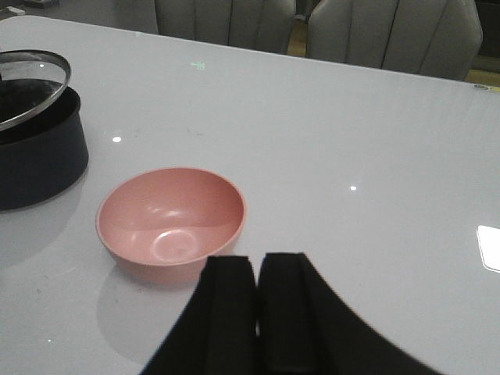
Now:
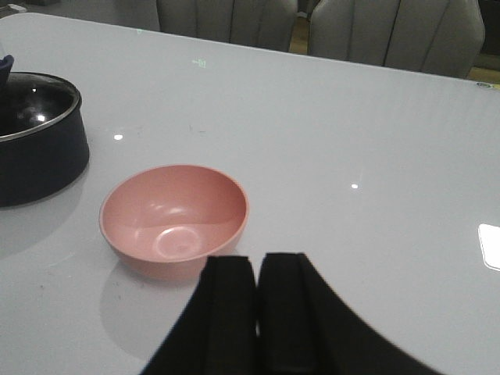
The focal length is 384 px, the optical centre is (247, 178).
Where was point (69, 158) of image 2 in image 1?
[67, 161]
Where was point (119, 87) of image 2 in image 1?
[118, 90]
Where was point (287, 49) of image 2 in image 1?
[286, 52]
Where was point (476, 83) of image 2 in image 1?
[473, 85]
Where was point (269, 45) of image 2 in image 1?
[268, 48]
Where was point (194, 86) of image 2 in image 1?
[192, 88]
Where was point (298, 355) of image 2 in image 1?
on the gripper
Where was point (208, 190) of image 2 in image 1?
[205, 192]
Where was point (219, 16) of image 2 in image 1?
[217, 19]
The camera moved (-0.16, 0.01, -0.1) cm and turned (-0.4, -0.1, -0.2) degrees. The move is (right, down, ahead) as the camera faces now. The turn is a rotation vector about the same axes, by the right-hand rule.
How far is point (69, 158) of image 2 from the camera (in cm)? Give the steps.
Same point in image 1: (67, 161)
Lens distortion: small
With the camera's turn undone = (67, 161) rotated by (0.4, 0.1, 0.2) degrees = (68, 158)
Disparity in x = 68 - 69 = -1 px, too small to triangulate
Depth by eye ~ 44.2 cm
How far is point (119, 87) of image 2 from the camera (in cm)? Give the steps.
Same point in image 1: (118, 90)
Lens distortion: small
With the camera's turn undone = (118, 90) rotated by (0.4, 0.1, 0.2) degrees = (119, 87)
Disparity in x = 119 - 119 = 0 px, too small to triangulate
Depth by eye ~ 68.4 cm
